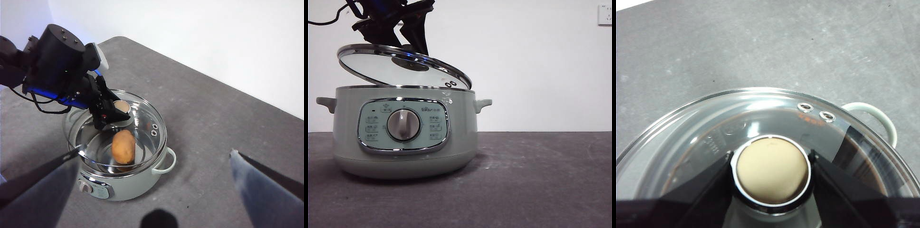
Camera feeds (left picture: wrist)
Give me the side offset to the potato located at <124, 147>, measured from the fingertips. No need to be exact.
3 inches left.
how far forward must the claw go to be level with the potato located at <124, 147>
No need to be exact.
14 inches.
